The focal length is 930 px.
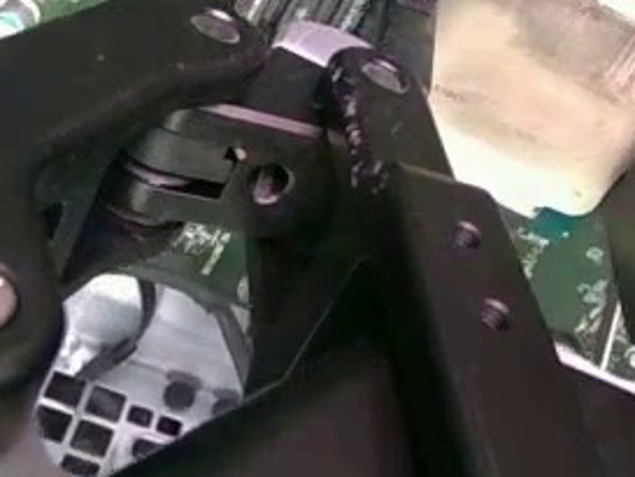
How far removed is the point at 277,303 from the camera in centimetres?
10.8

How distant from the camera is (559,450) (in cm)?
6.8

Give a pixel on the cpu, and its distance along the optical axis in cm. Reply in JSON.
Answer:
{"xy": [564, 52], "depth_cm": 13.5}

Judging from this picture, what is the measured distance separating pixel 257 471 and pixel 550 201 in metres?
0.101

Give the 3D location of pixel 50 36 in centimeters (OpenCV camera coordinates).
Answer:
(-2.5, -2.0, 9.2)

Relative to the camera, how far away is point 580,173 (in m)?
0.150

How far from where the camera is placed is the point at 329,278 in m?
0.098

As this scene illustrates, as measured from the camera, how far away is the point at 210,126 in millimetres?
102

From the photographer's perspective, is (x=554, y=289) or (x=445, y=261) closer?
(x=445, y=261)

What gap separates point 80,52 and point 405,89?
0.039 metres

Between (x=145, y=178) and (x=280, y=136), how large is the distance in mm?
15

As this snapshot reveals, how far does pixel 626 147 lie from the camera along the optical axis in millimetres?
145

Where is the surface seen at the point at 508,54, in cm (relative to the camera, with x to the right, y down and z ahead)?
(2.9, -2.8, 13.7)

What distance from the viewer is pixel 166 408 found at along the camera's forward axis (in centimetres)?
32.4

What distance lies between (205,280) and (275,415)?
0.649ft

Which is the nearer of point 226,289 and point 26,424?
point 26,424

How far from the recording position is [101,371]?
1.041 feet

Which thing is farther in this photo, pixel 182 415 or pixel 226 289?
pixel 182 415
